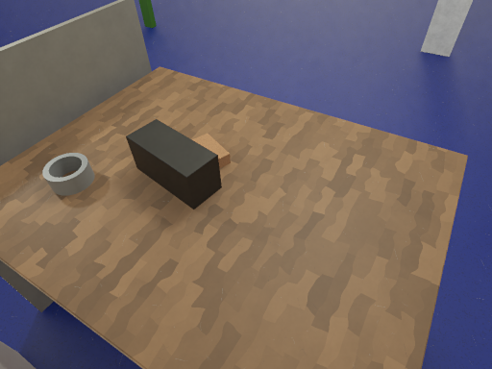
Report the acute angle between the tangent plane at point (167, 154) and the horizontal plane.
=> approx. 0 deg
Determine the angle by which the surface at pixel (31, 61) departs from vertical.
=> approx. 0 deg
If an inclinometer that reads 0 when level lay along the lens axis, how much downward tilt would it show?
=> approx. 46 deg
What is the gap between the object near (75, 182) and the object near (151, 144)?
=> approx. 107 mm
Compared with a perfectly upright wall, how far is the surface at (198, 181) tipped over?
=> approx. 0 deg
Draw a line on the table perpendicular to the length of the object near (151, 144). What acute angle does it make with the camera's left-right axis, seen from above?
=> approx. 47 deg
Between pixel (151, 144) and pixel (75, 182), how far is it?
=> approx. 207 mm
